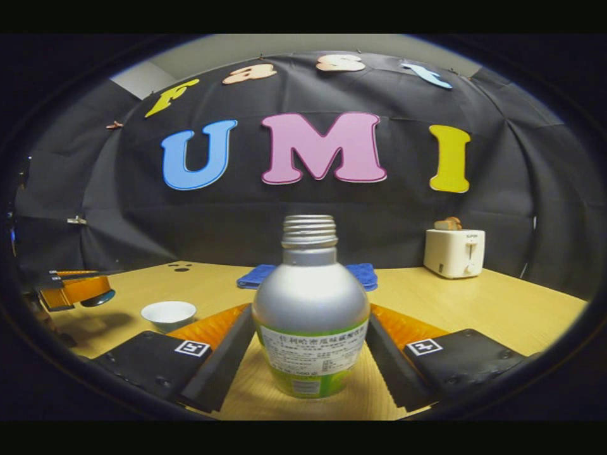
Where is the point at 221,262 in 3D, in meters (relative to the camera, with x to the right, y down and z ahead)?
(-0.290, 0.139, 0.657)

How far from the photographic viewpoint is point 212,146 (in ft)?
1.840

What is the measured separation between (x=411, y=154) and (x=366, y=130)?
6.43 inches

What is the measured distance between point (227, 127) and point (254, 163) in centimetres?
18.0

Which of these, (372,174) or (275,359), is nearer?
(275,359)

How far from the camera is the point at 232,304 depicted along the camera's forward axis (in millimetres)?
340

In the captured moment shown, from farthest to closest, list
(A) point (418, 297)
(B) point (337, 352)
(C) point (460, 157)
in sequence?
(C) point (460, 157)
(A) point (418, 297)
(B) point (337, 352)

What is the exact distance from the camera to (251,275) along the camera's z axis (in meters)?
0.504

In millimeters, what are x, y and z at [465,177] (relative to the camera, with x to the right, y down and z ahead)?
(535, -196, 485)

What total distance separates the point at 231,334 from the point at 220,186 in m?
0.602

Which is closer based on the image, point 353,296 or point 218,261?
point 353,296

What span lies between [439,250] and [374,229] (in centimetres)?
21.4

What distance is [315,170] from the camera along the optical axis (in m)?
0.566

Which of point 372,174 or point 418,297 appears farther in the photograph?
point 372,174

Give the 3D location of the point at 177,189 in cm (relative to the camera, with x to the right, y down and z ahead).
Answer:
(-43.2, -15.2, 58.1)

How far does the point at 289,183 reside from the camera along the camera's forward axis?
586mm

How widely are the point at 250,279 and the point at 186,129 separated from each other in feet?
2.067

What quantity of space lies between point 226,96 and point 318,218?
0.745 m

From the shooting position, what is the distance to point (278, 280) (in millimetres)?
96

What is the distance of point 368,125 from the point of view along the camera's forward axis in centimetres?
51.9

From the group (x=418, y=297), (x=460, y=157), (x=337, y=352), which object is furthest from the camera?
(x=460, y=157)

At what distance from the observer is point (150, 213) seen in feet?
1.837

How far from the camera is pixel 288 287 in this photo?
0.091 m
